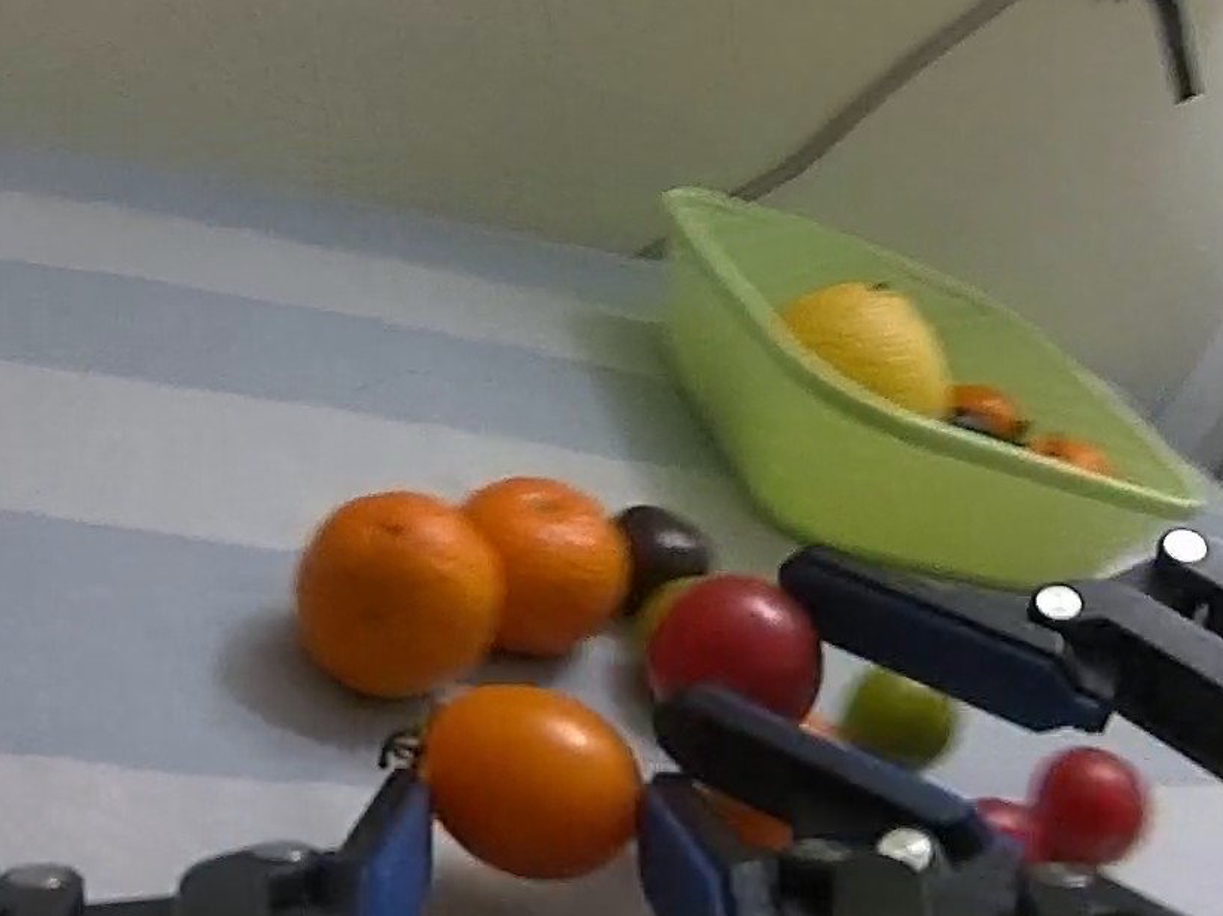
Q: gripper aperture needed for the small orange located at <396, 586> (inches)? Tell me briefly.
A: Around 1.5 inches across.
Q: which is deeper the small orange located at <396, 586> or the green fruit located at <900, 720>
Tell me briefly.
A: The farther one is the green fruit.
Q: How far from the small orange located at <396, 586> is the green fruit located at <900, 720> (inches)? Tell me briefly.
A: Around 4.5 inches.
